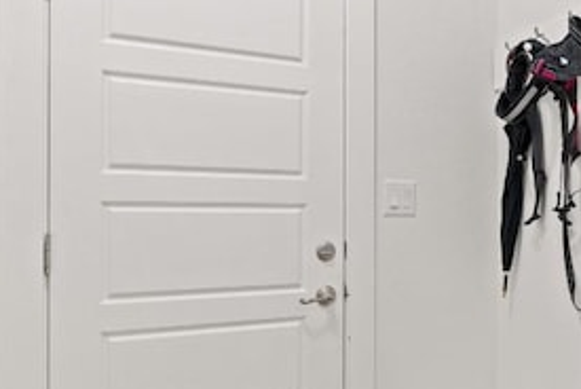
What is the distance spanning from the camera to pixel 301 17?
210 cm

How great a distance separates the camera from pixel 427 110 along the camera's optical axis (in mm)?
2209

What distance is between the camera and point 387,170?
2156mm

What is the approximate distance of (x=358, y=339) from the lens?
208cm

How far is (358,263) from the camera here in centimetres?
209

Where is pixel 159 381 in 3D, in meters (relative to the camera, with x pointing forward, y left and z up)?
(1.93, 0.36, -0.55)

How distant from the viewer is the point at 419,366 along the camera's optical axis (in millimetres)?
2156

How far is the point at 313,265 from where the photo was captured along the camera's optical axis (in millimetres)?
2065

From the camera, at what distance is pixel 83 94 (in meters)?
1.93

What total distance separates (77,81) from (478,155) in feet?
4.32

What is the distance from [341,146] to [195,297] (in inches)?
25.8

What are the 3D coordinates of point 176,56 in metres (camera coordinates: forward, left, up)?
(1.99, 0.31, 0.40)

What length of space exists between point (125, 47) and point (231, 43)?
29 cm

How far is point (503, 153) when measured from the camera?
7.31ft

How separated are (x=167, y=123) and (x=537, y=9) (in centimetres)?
128

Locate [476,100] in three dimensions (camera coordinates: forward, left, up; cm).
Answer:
(226, -70, 35)

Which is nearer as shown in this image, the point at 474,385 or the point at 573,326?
the point at 573,326

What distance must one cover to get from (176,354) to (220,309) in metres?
0.18

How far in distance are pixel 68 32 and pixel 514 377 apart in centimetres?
180
